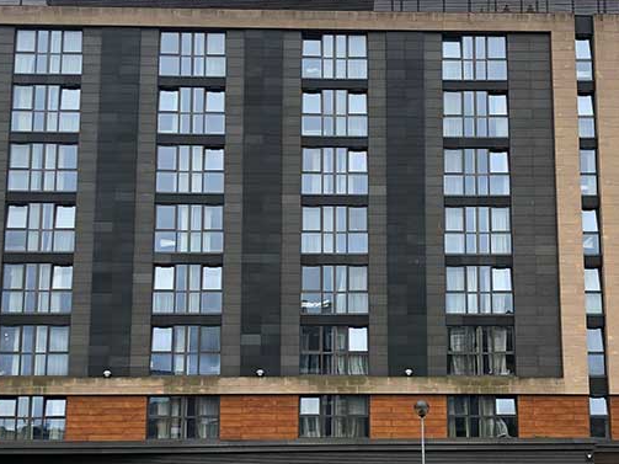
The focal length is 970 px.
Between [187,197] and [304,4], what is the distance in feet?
40.4

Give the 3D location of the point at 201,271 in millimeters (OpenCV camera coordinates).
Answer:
(-5049, 1859, 45813)

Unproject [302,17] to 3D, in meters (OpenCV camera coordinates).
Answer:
(-0.33, -10.50, 48.55)

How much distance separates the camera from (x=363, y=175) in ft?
155

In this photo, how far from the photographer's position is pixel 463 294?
4571 cm

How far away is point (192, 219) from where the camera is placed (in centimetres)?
4640

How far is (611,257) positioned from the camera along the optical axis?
45.9 m

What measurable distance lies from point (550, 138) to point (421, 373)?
43.3 ft

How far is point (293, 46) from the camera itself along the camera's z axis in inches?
1912

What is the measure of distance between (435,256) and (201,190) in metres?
11.6

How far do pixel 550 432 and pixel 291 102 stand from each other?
1995 cm

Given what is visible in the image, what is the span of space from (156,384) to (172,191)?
9.24 meters

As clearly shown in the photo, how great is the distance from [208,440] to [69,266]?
408 inches

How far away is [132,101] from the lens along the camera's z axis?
47.6 m

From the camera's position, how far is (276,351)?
44.8 metres

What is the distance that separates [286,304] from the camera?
149 ft

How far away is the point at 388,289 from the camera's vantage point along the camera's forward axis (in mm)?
45546

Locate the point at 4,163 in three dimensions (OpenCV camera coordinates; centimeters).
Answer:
(-1434, -321, 4680)
